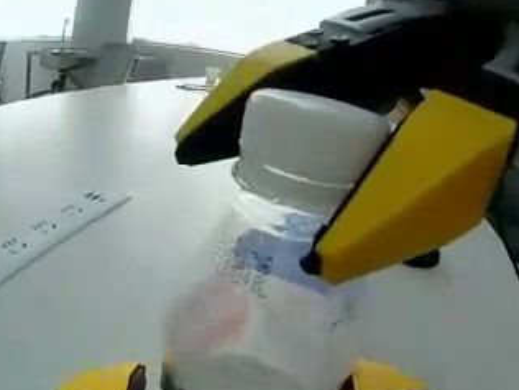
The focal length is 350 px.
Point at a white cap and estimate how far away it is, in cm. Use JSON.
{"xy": [317, 143], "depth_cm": 6.4}
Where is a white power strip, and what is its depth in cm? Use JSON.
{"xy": [10, 254], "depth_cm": 25.8}
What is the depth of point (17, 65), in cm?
283.1
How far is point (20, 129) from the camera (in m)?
0.563
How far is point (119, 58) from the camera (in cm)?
141.1
